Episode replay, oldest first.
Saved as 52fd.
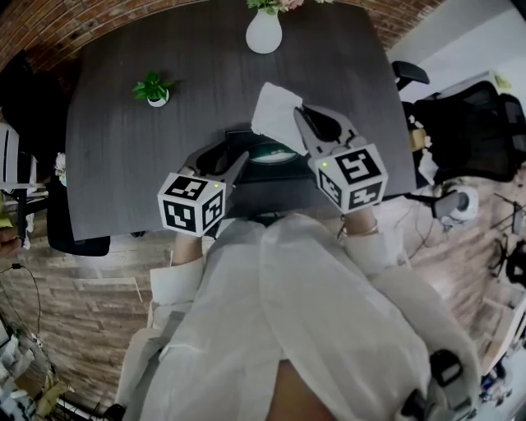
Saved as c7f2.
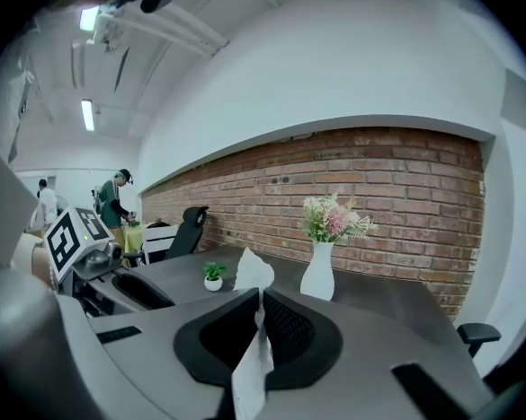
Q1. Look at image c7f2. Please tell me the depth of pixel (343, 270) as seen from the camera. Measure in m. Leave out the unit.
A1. 0.554

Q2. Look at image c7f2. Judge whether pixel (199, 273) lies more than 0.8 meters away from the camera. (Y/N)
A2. N

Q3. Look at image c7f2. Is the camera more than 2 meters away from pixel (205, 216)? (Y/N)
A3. N

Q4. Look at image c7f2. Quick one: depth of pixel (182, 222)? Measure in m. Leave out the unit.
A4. 1.114

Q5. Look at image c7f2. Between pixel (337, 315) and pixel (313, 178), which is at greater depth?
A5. pixel (313, 178)

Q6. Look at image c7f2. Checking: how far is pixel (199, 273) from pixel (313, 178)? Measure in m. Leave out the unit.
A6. 0.699

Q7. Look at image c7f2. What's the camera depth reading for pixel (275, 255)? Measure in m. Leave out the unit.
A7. 0.771

